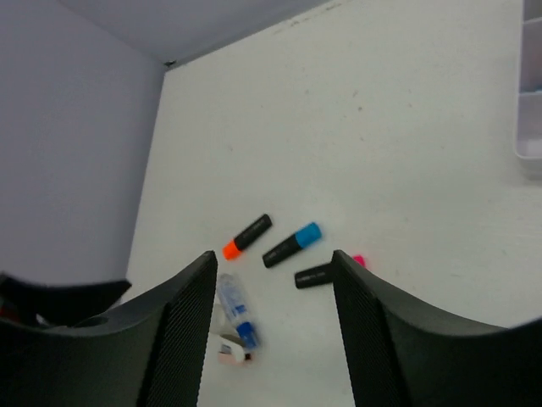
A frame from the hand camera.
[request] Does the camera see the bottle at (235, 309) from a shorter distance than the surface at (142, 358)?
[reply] No
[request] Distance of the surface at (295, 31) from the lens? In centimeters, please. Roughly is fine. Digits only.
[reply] 57
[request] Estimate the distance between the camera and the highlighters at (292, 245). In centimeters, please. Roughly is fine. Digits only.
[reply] 48
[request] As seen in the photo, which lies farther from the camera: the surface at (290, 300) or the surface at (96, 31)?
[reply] surface at (96, 31)
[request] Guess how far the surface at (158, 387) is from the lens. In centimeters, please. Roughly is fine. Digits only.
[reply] 8
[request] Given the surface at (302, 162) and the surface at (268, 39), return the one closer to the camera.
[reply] surface at (302, 162)
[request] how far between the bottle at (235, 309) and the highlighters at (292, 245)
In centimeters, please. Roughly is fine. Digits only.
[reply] 14
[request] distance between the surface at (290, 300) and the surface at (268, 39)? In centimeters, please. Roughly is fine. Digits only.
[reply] 47
